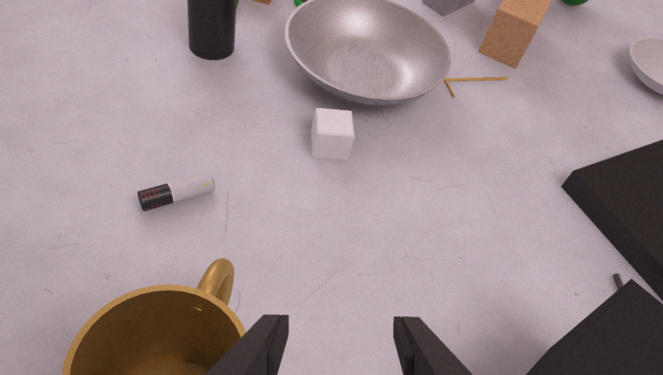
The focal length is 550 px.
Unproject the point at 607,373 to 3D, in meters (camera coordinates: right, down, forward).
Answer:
(0.126, 0.085, 0.252)

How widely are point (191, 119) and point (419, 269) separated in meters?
0.21

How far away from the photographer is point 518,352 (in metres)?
0.36

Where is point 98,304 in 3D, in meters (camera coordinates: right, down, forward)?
(-0.139, 0.070, 0.329)

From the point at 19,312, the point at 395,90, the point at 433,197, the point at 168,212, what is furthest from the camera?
the point at 395,90

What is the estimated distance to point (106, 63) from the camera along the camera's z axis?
460 millimetres

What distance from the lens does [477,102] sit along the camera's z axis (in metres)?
0.51

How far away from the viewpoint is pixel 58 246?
34.9 cm

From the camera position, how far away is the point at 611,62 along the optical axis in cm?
59.1

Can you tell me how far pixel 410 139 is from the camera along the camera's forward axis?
0.46 m

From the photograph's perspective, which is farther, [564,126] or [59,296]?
[564,126]

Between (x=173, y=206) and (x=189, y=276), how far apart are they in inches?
2.22

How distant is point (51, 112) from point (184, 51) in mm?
124

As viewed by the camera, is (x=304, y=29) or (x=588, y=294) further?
(x=304, y=29)

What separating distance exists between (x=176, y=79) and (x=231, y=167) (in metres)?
0.11

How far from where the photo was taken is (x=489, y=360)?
1.147 feet

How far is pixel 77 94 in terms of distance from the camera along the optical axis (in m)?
0.43
